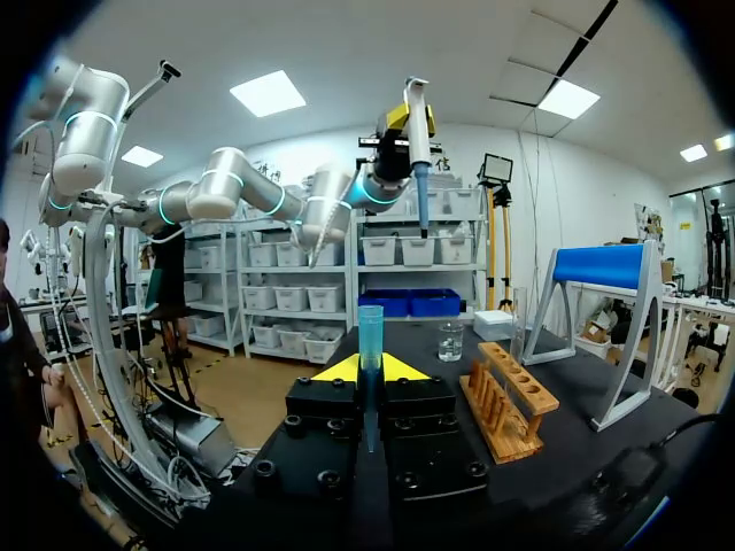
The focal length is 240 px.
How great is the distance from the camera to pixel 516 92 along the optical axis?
5.274ft

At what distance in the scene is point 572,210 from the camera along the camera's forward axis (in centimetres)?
225.0

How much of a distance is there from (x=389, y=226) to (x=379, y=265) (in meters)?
0.558

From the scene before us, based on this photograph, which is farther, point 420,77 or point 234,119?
point 234,119

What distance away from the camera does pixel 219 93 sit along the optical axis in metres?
1.548

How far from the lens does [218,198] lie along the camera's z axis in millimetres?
476

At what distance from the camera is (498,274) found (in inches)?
92.71

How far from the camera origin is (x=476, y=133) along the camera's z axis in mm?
2391

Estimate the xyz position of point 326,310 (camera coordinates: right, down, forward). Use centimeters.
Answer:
(-41.2, 38.2, 213.3)

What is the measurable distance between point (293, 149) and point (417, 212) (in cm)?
181.0

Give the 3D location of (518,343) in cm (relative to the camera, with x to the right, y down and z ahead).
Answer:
(20.6, 10.7, 28.6)

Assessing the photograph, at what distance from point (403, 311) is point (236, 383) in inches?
61.97

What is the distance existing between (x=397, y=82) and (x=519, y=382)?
7.931 ft

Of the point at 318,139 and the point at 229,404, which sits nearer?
the point at 229,404

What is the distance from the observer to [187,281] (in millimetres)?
2434

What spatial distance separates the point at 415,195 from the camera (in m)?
2.015

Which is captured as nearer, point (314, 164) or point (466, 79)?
point (466, 79)

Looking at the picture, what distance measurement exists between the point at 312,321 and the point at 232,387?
1.067 m

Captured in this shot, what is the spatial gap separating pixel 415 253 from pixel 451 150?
1.440 m

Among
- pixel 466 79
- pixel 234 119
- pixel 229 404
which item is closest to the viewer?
pixel 229 404

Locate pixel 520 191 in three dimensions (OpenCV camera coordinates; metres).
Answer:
(1.722, -0.893, 2.333)

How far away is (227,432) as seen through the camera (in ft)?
2.489

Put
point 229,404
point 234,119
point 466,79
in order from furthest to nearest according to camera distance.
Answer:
point 234,119 > point 466,79 > point 229,404
